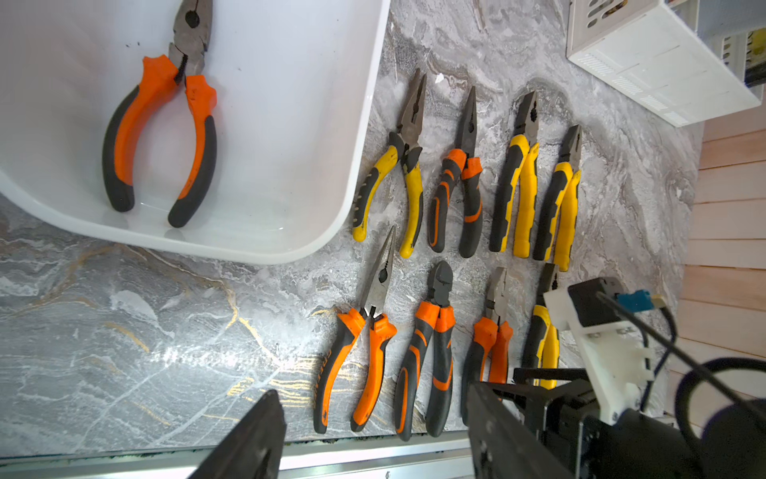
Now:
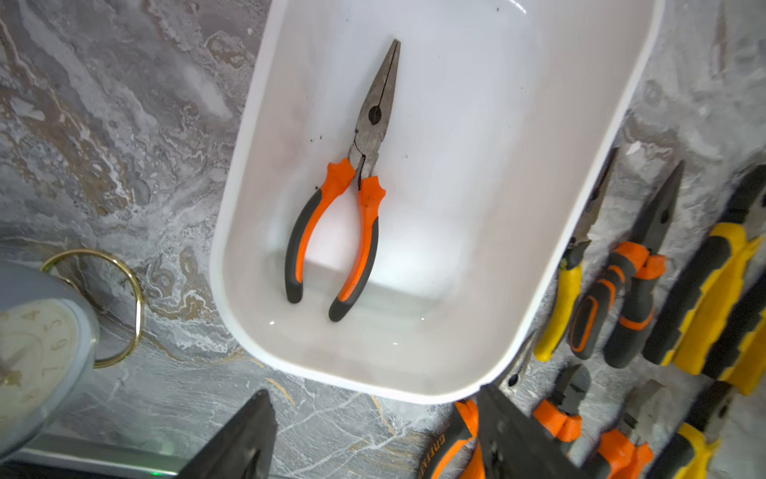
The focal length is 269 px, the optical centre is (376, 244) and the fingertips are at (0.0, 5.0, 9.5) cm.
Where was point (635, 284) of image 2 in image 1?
[466, 186]
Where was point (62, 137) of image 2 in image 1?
out of view
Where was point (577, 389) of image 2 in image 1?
[443, 282]
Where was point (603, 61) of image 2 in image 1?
out of view
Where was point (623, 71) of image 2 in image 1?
out of view
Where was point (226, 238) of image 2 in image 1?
out of view
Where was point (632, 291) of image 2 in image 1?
[466, 193]
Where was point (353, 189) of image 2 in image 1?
[181, 91]
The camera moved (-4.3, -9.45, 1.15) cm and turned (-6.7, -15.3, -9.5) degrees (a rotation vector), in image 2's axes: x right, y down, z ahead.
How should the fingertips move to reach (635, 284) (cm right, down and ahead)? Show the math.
In image 1: (466, 186)
Lens distortion: small
With the camera's turn undone = (466, 186) rotated by (6.7, 15.3, 9.5) degrees = (574, 166)
Shift in y = 166 - 284 = -118 px
Pixels from centre = 166 - 244 = -78 px
Depth = (focal length * move down - pixels from centre * move ahead) / shift = (269 * (-9.45) - (-78) * 1.15) / (-118) = (-2542.05 - (-89.7)) / (-118) = -2452.35 / (-118) = 20.8 cm
Right of the camera: about 20.2 cm
Down from the camera: about 2.9 cm
From the fingertips = (right, down, depth) - fingertips = (20.2, 2.9, 20.8) - (0.0, 5.0, 9.5) = (20.2, -2.1, 11.3) cm
Would closing now pinch that exact spot? no
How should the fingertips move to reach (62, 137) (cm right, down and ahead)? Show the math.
In image 1: out of view, so can't triangulate
Depth by eye: about 15.3 cm
Right of the camera: about -17.9 cm
Down from the camera: about -5.8 cm
From the fingertips = (right, down, depth) - fingertips = (-17.9, -5.8, 15.3) - (0.0, 5.0, 9.5) = (-17.9, -10.8, 5.8) cm
Would closing now pinch that exact spot? no
